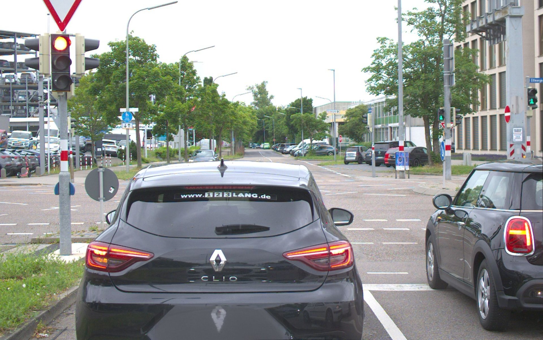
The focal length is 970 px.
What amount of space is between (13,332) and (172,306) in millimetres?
2623

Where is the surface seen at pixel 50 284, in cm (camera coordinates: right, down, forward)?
(-216, 116, 957)

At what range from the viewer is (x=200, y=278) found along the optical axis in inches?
209

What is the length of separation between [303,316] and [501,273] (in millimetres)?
2920

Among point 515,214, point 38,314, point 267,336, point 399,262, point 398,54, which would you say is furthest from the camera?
point 398,54

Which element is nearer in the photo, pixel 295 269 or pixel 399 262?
pixel 295 269

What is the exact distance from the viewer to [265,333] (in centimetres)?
535

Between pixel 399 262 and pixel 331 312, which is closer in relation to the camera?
pixel 331 312

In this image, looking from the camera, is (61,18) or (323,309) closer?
(323,309)

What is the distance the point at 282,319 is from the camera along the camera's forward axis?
5.34 metres

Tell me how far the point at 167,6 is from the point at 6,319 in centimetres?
4637

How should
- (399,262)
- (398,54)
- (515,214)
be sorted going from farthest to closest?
(398,54) > (399,262) > (515,214)

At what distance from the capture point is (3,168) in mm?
50340

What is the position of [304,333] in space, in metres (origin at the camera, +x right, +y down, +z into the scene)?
(0.19, 0.90, 5.30)

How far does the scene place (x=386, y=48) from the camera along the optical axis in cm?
5706

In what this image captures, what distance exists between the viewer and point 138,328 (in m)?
5.35

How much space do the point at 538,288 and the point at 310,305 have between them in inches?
112

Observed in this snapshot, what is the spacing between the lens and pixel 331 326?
5380 millimetres

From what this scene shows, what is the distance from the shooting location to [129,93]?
180 feet

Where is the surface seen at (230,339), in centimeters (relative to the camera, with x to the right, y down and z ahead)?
(-22, 95, 535)

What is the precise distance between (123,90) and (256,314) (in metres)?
50.5

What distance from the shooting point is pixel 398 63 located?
5674cm

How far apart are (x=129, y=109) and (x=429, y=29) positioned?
18.8 metres
